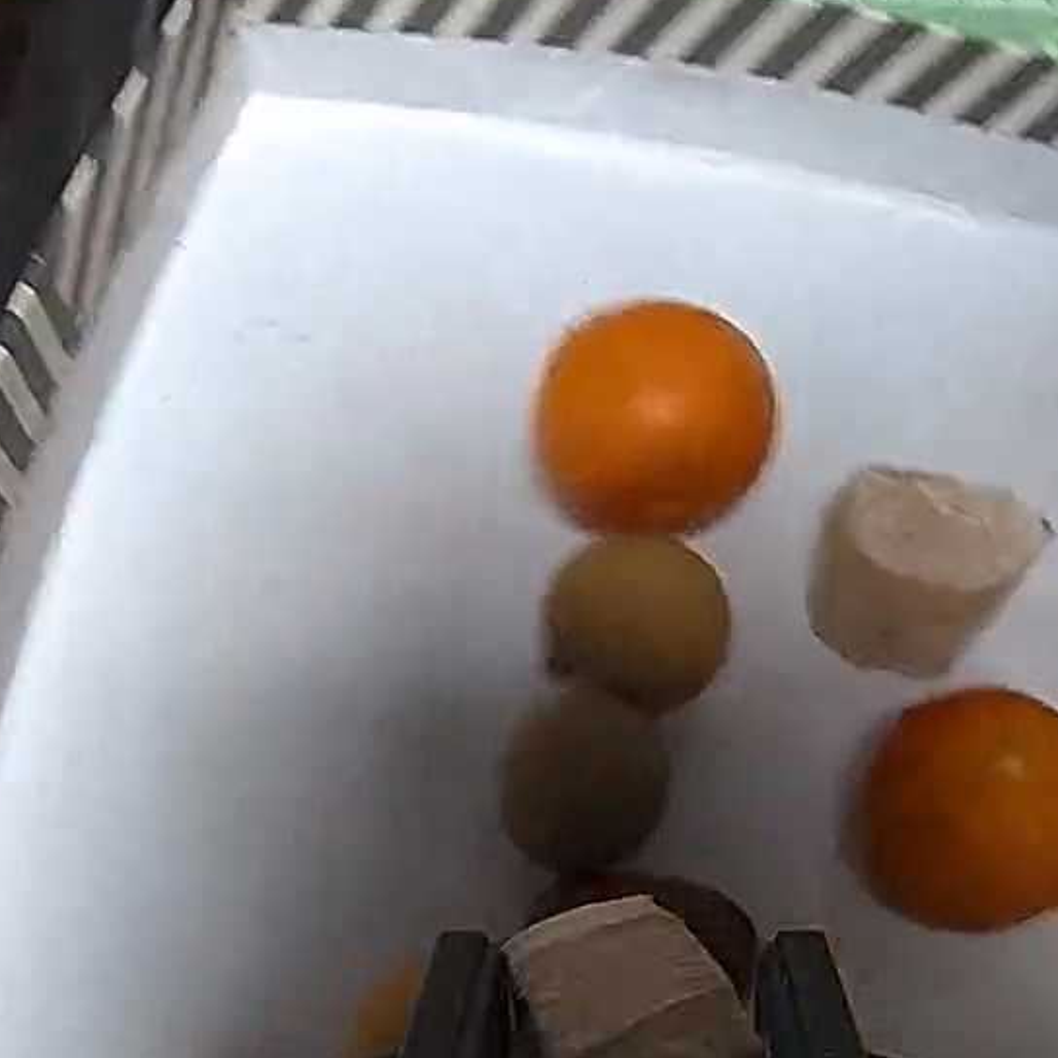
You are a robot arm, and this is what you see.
Does the small brown round fruit @ (636,615) measure less than 2 inches in width?
[A] No [B] Yes
[B]
Is the 0.6 inches opening of the gripper too small for the large orange @ (658,413)?
[A] Yes [B] No
[A]
In the frame, which way do you look from the small brown round fruit @ (636,615) to find the large orange @ (658,413): down or up?
[A] down [B] up
[B]
